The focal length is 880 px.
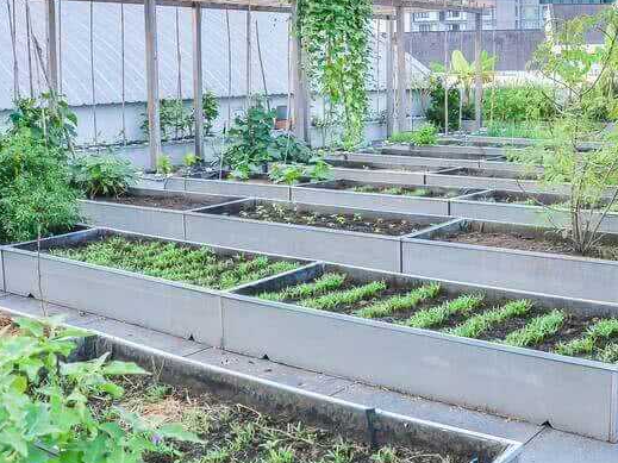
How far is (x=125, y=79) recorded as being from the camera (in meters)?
16.8

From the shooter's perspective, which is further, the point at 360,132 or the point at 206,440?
the point at 360,132

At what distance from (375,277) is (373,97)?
14.3 m

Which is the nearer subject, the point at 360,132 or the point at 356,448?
the point at 356,448

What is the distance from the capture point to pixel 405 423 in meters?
3.97

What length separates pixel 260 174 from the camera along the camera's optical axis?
39.8 ft

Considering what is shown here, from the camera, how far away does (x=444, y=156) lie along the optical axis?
44.6ft

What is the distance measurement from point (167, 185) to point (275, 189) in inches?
63.8

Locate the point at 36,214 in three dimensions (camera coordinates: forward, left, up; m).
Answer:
(8.02, 2.42, 0.16)

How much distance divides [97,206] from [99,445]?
8.15 meters

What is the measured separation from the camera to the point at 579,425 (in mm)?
4521

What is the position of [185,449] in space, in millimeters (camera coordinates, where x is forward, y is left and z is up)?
(4102, 556, -981)

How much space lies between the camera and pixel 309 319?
18.0 ft

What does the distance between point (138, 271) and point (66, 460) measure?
5038 millimetres

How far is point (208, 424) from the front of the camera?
4.33 meters

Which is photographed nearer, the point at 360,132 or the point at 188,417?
the point at 188,417

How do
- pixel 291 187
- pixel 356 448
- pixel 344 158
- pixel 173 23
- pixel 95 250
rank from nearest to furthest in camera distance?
pixel 356 448
pixel 95 250
pixel 291 187
pixel 344 158
pixel 173 23

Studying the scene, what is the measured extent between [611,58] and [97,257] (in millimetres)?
4598

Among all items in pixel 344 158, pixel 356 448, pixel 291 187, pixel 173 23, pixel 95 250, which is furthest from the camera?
pixel 173 23

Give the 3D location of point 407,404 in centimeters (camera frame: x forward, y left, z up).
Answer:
(497, -55, -96)

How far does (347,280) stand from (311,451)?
2.76 metres

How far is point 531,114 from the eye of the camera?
7728 millimetres

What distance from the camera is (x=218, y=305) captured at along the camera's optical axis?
19.6ft
